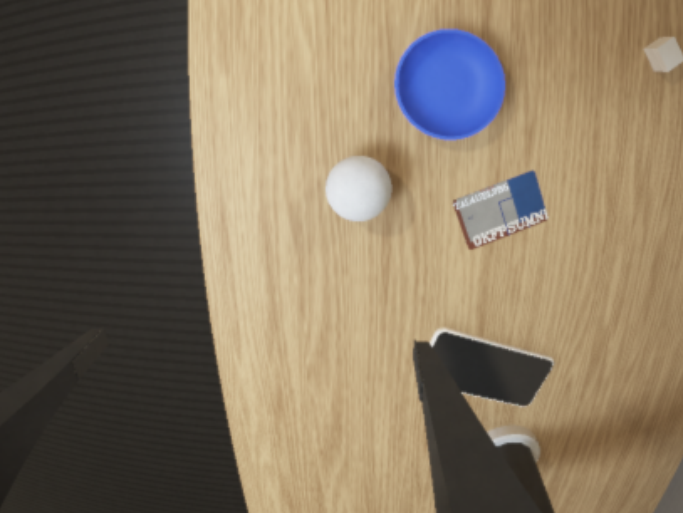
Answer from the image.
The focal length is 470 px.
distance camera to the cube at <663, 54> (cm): 34.2
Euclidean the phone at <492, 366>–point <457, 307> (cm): 8.3
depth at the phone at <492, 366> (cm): 48.8
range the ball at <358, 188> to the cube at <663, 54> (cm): 31.8
